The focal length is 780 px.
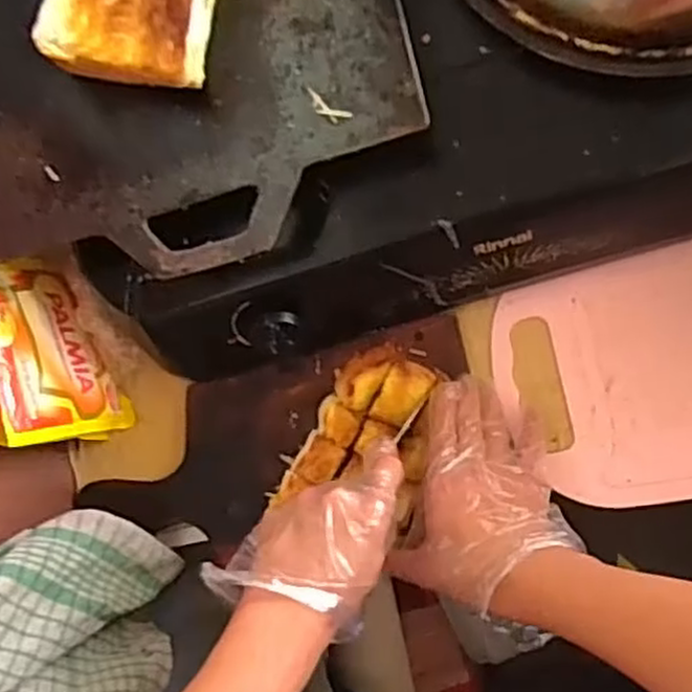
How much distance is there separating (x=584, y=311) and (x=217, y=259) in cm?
27.8

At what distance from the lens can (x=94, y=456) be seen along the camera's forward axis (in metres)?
0.679

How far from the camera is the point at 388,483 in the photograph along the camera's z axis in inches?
19.81

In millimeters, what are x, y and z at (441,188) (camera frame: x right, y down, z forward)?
(67, -97, 544)

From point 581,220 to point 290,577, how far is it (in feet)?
1.078

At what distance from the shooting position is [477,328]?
2.031 feet

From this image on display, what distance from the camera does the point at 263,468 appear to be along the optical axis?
62.6cm

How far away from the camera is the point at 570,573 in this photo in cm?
43.9

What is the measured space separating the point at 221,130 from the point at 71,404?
23.6cm

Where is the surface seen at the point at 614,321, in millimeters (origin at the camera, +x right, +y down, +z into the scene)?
(207, -13, 594)

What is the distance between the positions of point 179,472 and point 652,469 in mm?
383

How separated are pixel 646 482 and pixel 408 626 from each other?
25.55 inches

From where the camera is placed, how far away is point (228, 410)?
2.166 ft

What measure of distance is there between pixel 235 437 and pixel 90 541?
144 millimetres

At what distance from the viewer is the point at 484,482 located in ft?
1.700

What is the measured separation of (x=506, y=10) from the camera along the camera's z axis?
519 mm

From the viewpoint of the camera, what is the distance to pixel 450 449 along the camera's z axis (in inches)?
21.38

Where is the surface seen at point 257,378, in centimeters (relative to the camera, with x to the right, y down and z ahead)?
(-7.0, 3.4, 66.6)
